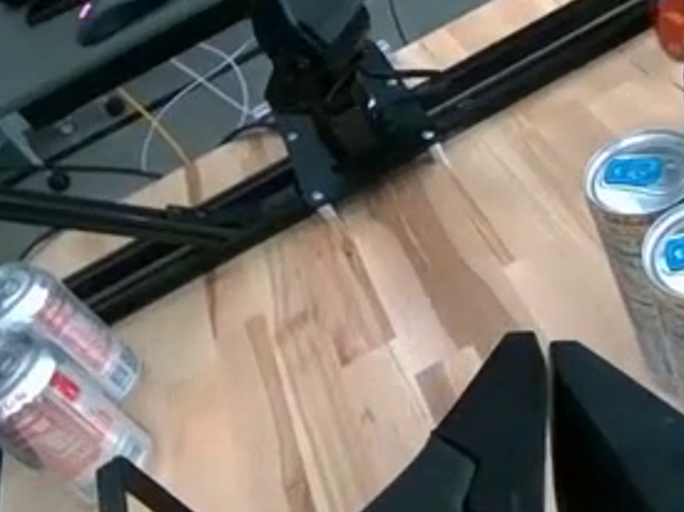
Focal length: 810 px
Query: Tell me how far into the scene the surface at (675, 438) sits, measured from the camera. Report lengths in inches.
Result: 2.8in.
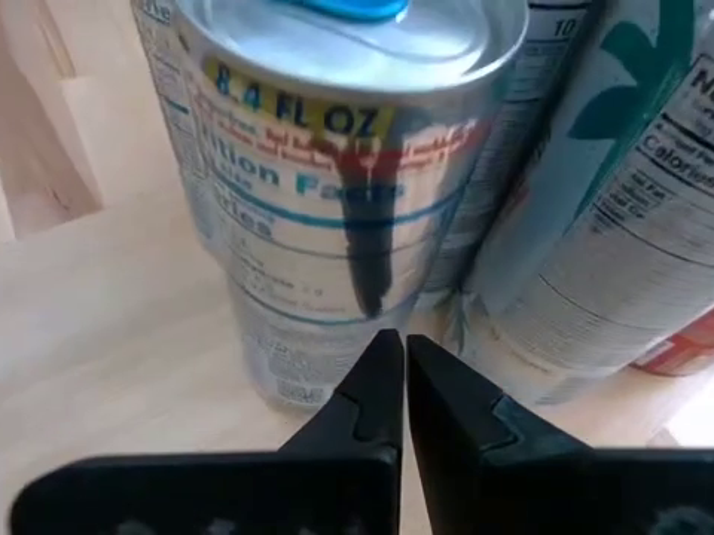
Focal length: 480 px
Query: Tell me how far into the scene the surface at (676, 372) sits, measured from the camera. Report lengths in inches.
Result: 7.0in.
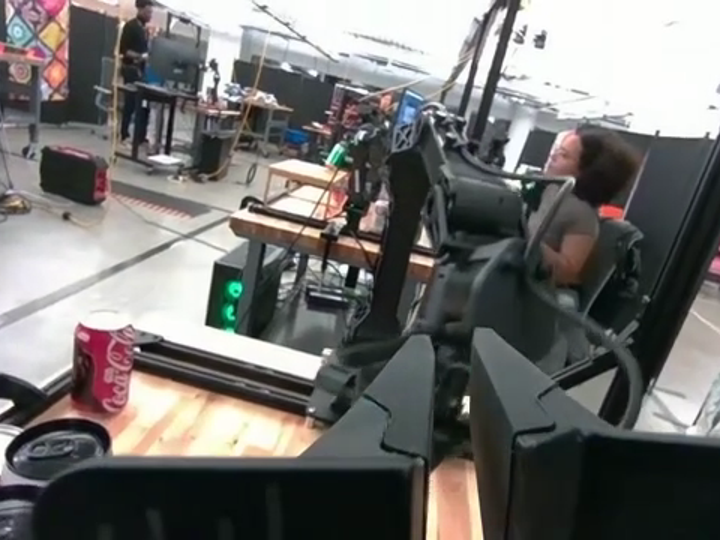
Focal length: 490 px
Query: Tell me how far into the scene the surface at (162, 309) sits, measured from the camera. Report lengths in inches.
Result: 112.6in.
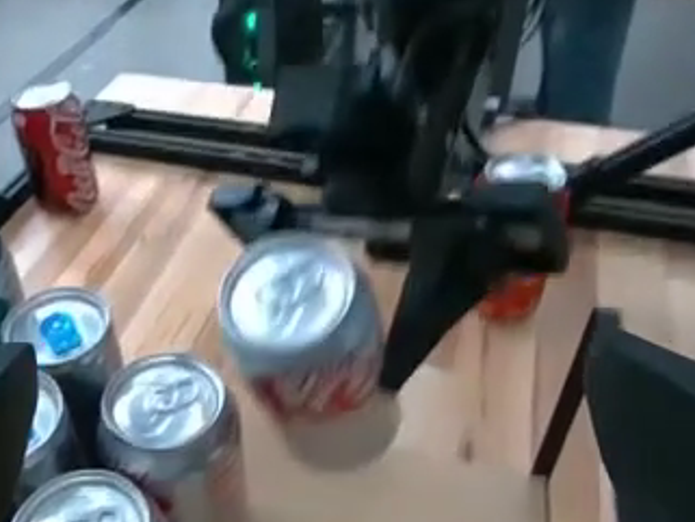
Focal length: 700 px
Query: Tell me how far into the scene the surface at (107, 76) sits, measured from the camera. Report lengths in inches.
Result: 109.4in.
